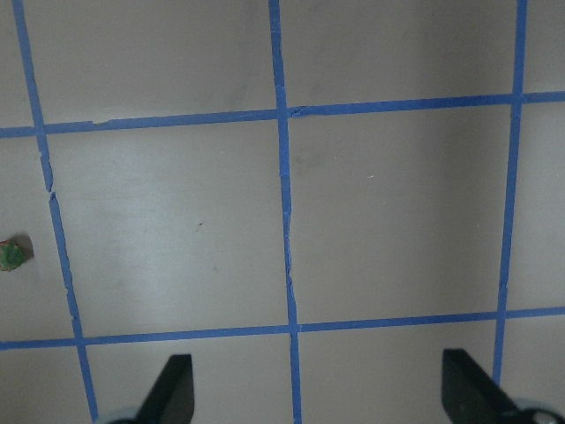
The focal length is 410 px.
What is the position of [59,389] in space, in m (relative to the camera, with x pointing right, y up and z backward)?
(-0.265, -0.208, -0.483)

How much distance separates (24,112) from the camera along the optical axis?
1.337 feet

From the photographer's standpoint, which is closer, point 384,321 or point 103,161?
point 103,161

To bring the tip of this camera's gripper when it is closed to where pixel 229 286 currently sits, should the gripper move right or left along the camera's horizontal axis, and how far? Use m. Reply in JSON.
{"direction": "left", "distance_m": 0.072}

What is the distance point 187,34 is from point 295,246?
0.239m

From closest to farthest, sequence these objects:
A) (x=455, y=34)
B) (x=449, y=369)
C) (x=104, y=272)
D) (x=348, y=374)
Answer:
(x=449, y=369) → (x=455, y=34) → (x=104, y=272) → (x=348, y=374)

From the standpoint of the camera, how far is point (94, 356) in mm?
474

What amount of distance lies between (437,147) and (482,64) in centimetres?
8.9

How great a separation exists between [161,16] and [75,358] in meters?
0.386

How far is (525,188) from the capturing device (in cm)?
43.5

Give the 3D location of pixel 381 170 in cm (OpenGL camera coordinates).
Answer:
(10.2, 4.4, -42.9)

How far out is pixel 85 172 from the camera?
423 millimetres

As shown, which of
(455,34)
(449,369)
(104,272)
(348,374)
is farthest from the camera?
(348,374)

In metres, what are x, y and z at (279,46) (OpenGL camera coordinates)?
(-0.004, 0.162, -0.398)

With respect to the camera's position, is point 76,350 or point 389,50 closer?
point 389,50

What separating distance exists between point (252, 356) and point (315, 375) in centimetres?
7.9

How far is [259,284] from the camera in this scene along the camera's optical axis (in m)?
0.457

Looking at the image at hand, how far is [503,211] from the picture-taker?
441mm

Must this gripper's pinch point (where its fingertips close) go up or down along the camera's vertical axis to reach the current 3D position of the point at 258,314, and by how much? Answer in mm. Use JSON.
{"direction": "down", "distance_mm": 56}

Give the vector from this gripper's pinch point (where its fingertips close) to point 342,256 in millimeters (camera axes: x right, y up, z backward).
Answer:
(52, 10, -290)

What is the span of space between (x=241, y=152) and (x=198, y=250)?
117 mm

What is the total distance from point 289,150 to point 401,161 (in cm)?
11.7

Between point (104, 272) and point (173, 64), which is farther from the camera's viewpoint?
point (104, 272)

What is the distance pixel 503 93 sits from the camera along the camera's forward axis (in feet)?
1.350

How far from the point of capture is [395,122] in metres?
0.417

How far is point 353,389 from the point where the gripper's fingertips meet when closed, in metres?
0.371

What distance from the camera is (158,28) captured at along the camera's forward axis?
15.44 inches
